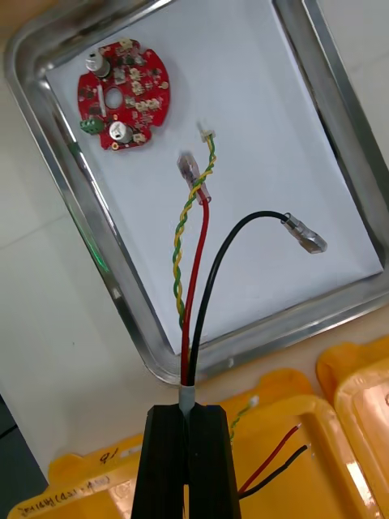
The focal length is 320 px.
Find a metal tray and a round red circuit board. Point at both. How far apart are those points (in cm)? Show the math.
Metal tray: pixel (27, 60), depth ≈ 28.3 cm
Round red circuit board: pixel (145, 89), depth ≈ 27.9 cm
Offset across the image ≈ 11.0 cm
Depth offset = 28.3 - 27.9 = 0.4 cm
Straight-line distance = √(offset across the image² + depth offset²) = √(11.0² + 0.4²) = 11.0 cm
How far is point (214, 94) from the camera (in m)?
0.287
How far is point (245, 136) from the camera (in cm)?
29.0
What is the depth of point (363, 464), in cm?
25.0
